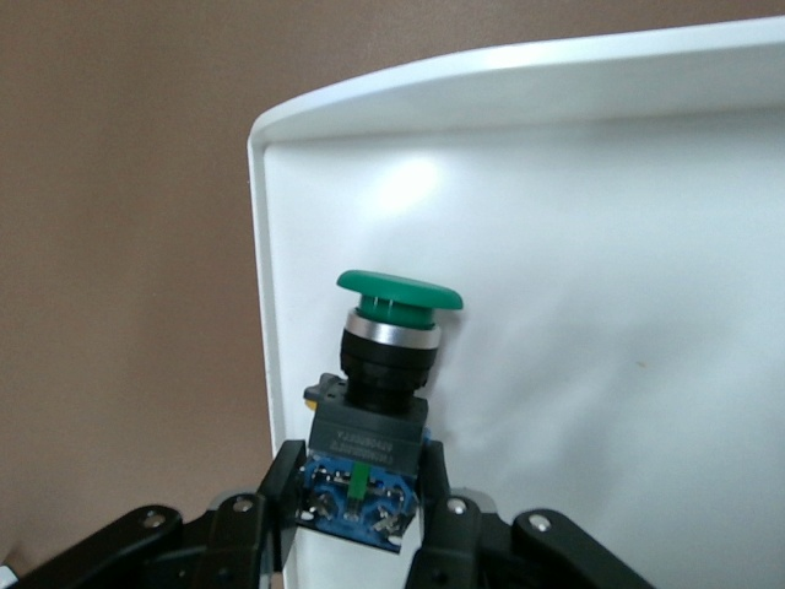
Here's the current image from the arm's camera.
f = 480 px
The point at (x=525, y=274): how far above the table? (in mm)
60mm
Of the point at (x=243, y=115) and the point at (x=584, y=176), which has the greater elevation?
the point at (x=584, y=176)
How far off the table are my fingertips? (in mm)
95mm
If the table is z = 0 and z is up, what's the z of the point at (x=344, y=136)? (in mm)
61mm
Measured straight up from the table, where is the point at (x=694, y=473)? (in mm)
59mm
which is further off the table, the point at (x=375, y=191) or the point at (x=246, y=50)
the point at (x=375, y=191)
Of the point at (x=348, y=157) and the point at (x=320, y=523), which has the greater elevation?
the point at (x=320, y=523)
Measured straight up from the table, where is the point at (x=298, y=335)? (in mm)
57mm
